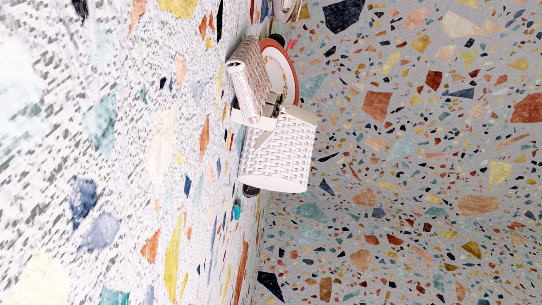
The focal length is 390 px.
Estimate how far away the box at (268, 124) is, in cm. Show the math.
Edge pixels: (232, 101), (316, 125)
Actual size ≈ 18.8 cm
Size in the image = √((316 − 232)² + (125 − 101)²) = 87 px
Distance from the camera = focal length × actual size ÷ size in the image = 390 × 18.8 ÷ 87 = 84.3 cm
